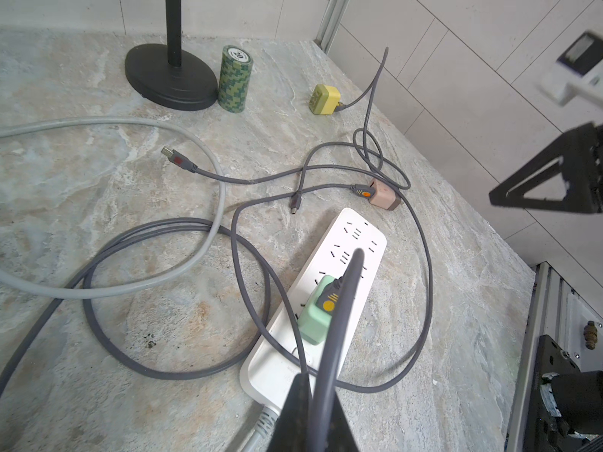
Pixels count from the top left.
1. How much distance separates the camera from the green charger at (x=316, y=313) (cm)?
about 19.0 cm
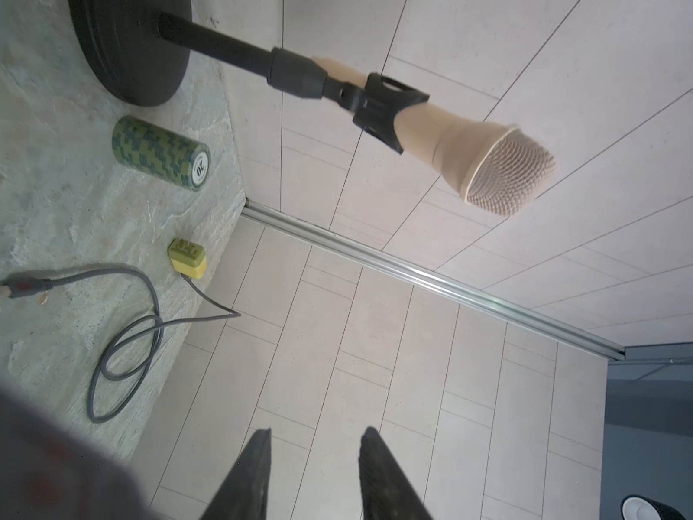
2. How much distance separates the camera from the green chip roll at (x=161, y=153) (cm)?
about 21.8 cm
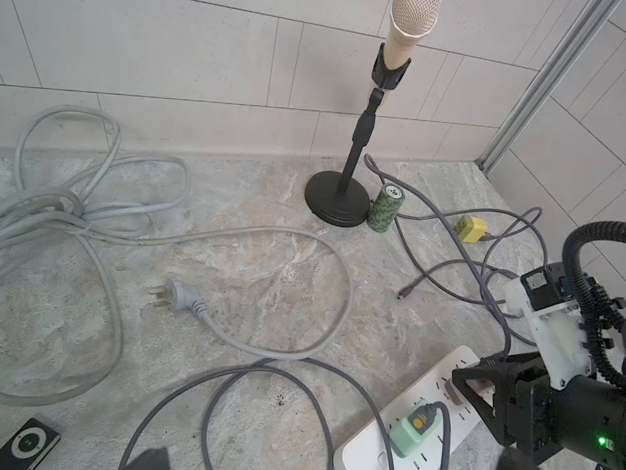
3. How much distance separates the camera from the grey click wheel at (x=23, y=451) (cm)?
about 27.3 cm
